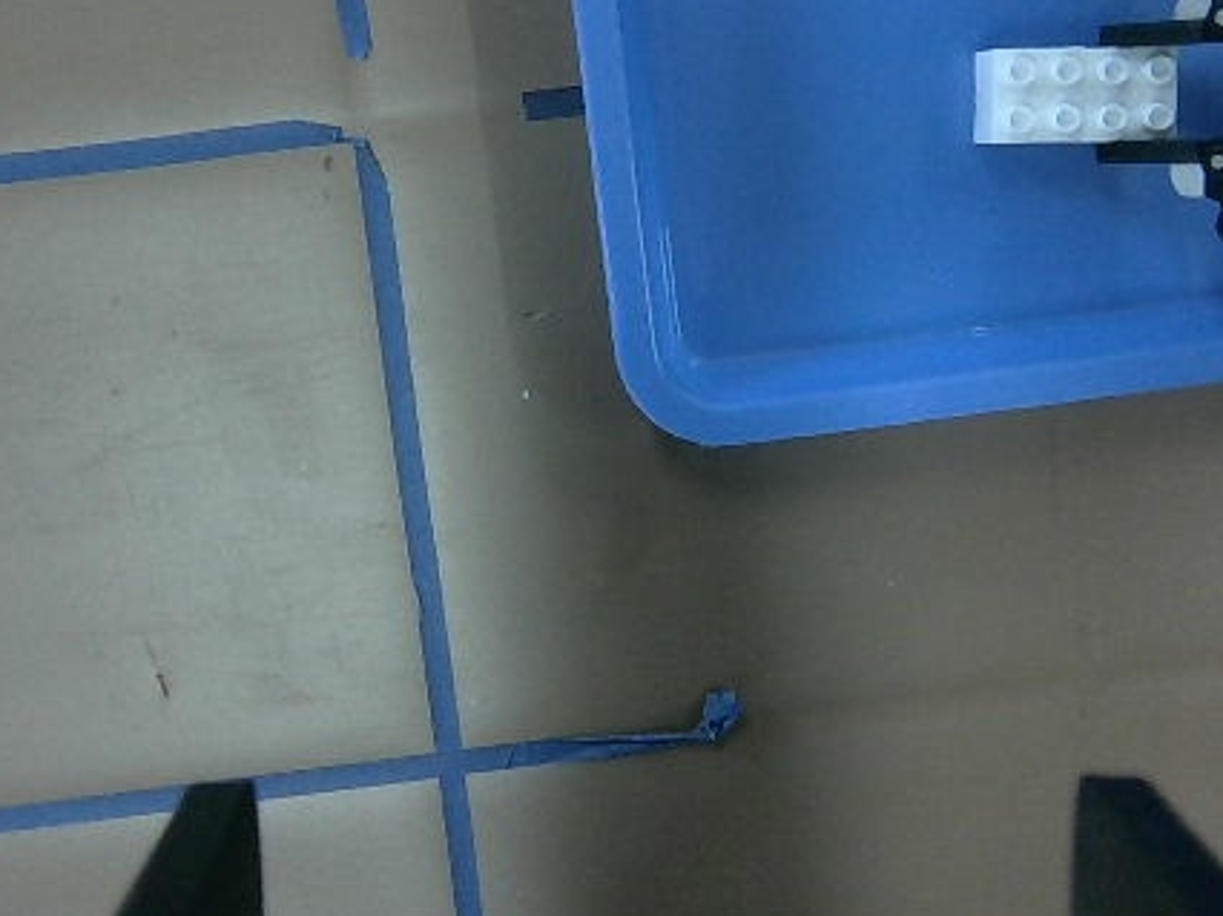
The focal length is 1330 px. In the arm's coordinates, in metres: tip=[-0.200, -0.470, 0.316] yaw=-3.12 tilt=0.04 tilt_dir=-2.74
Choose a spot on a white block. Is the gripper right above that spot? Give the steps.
White block: at (1037, 93)
Spot straight below the gripper: (578, 386)
Error right in the image ≈ 0.157 m
Error up in the image ≈ 0.101 m
Image right, in the arm's axes = (cos(yaw), sin(yaw)) = (cos(-3.12), sin(-3.12)) = (-1.000, -0.022)
Image up, in the arm's axes = (-sin(yaw), cos(yaw)) = (0.022, -1.000)
Move = error right * image right + error up * image up = 0.157 * (-1.000, -0.022) + 0.101 * (0.022, -1.000) = (-0.155, -0.104) m
Goal = tip + move = (-0.200, -0.470) + (-0.155, -0.104) = (-0.355, -0.574) m
Length of the move = sqrt((-0.155)^2 + (-0.104)^2) = 0.187 m
Lined up (within 0.02 m)? 0.187 >= 0.02, so no
